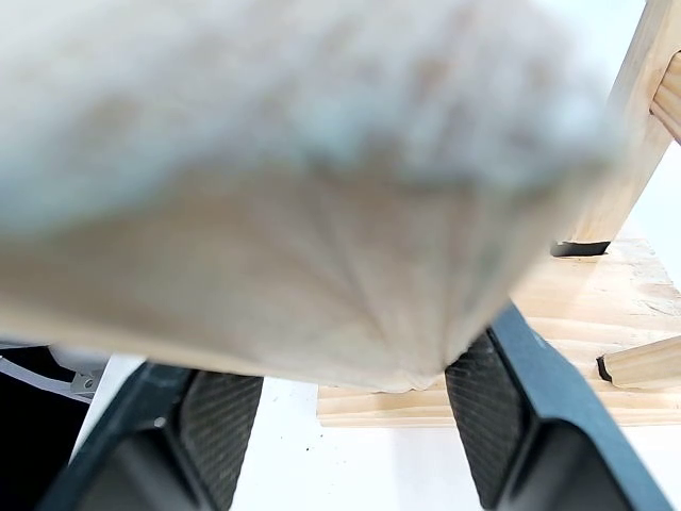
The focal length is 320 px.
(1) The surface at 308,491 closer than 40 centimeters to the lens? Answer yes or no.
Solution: yes
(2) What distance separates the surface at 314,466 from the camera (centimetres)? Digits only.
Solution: 19.8
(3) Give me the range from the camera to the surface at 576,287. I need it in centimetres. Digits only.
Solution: 23.9
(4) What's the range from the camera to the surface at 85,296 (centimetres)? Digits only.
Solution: 5.8
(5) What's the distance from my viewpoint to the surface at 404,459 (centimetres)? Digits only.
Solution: 19.1
